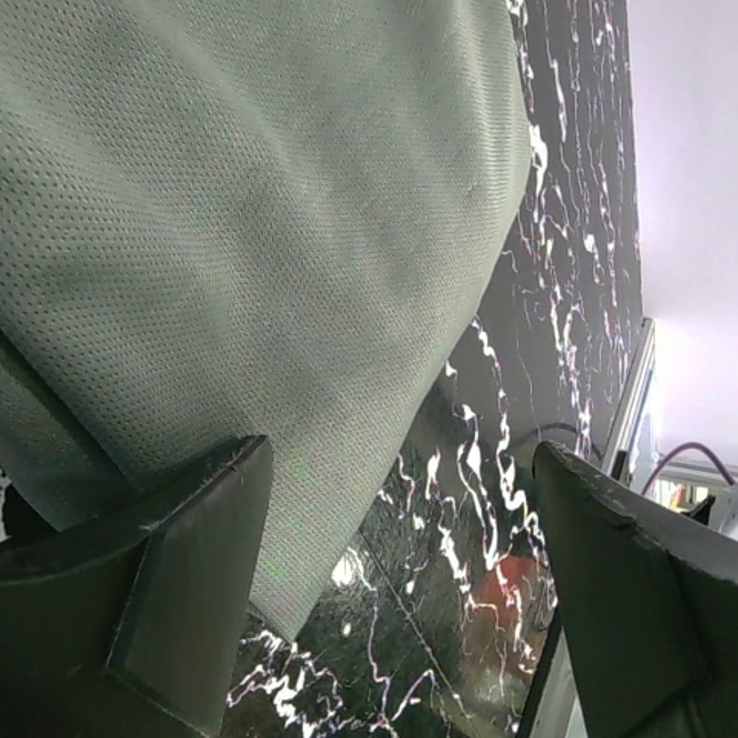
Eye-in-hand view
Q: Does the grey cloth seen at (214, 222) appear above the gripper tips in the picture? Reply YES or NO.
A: YES
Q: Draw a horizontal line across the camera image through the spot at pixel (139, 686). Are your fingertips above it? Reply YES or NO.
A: YES
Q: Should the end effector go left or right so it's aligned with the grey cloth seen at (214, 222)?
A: left
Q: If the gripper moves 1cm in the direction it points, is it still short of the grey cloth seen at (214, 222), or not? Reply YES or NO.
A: YES
